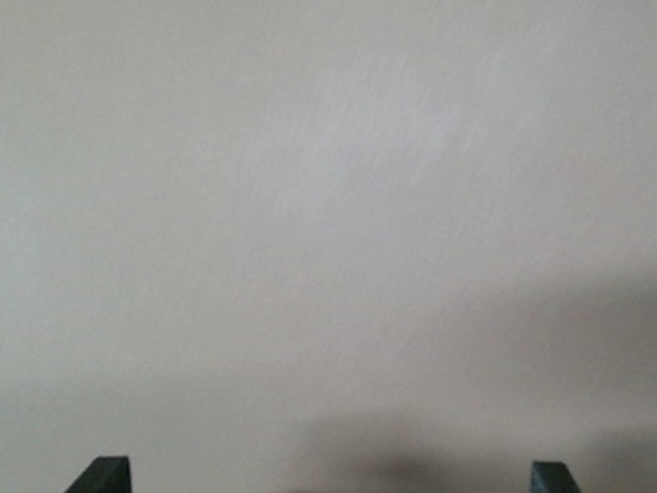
From the viewpoint of this photo, the surface at column 367, row 16 is 0.207 m away.
From the viewpoint of this photo, the surface at column 118, row 182 is 0.246 m away.
From the viewpoint of this photo, the surface at column 458, row 367 is 0.203 m away.
From the viewpoint of this photo, the surface at column 97, row 349 is 0.254 m away.
